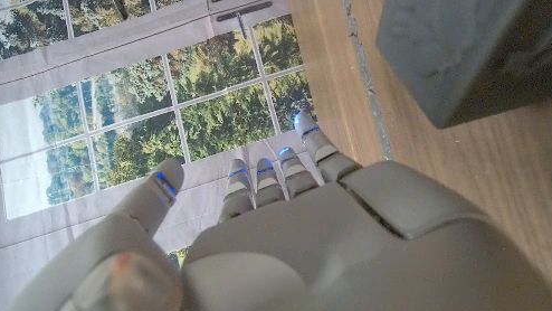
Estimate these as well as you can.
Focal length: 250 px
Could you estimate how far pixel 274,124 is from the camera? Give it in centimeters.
I'd estimate 53.1 cm.
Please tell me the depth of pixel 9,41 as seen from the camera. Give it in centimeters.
Its depth is about 52.7 cm.
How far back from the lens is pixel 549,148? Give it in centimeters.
Approximately 12.1 cm.
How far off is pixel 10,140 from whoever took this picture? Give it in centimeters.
Roughly 50.5 cm from the viewpoint.
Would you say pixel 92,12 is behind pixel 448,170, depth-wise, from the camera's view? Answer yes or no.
Yes.
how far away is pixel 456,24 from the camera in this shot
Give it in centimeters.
About 8.3 cm from the camera.
